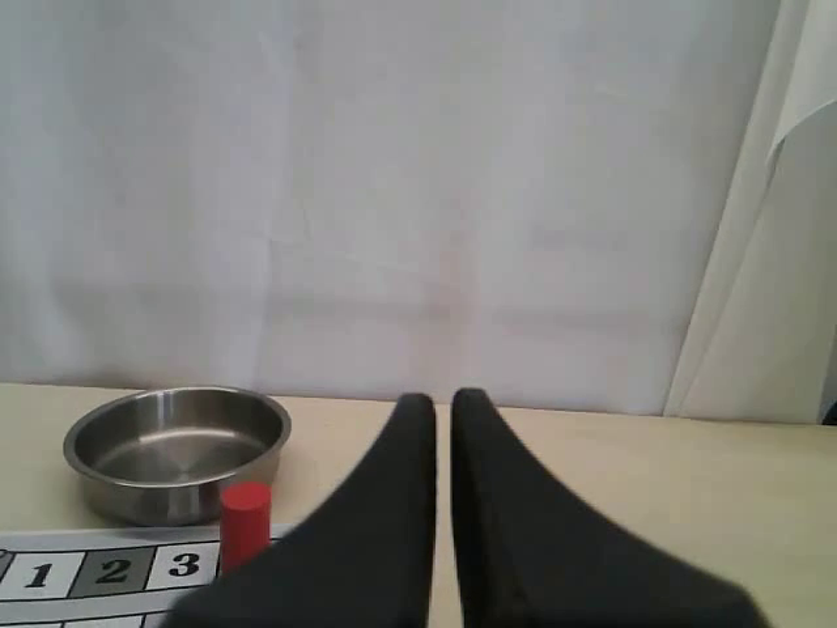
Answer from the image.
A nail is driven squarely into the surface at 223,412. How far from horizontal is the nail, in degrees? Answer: 21 deg.
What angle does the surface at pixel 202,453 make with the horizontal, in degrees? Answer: 1 deg.
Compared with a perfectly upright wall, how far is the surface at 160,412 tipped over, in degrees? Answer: 20 deg.
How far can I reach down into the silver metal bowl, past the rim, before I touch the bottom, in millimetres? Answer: 44 mm.
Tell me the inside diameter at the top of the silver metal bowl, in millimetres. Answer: 171 mm.
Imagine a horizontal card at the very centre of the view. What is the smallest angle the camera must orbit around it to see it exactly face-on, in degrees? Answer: 72 deg.
